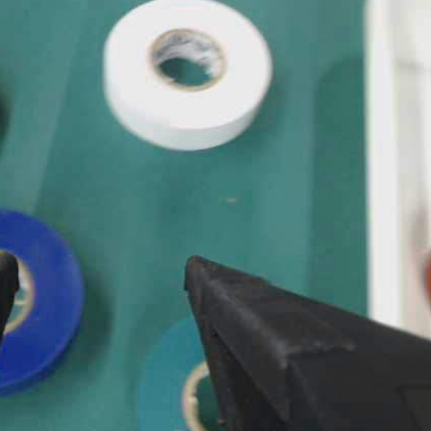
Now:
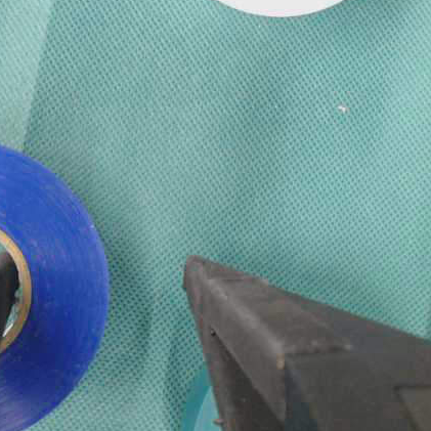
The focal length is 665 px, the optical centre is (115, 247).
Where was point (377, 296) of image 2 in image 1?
hidden
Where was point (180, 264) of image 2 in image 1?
[132, 292]
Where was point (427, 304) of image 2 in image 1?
hidden
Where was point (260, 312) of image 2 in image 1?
on the gripper
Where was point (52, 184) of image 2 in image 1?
[49, 232]
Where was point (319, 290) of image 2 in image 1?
hidden
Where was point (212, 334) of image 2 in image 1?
on the gripper
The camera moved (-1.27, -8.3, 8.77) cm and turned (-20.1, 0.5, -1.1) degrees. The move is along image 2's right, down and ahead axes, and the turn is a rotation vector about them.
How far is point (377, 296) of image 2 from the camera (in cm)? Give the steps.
Same point in image 1: hidden, so can't triangulate
Estimated depth ≈ 18.7 cm
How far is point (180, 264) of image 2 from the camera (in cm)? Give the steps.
Same point in image 1: (132, 292)
Lens distortion: small
Corrected for the turn = (132, 292) rotated by (20.1, -0.5, 1.1) degrees = (128, 54)
Disparity in y = 54 - 264 = -210 px
Pixels from centre = 54 - 247 = -193 px
Depth = (focal length × move down - pixels from centre × move ahead) / disparity = (665 × (-8.3) - (-193) × 8.77) / (-210) = (-5519.5 - (-1692.61)) / (-210) = -3826.89 / (-210) = 18.2 cm
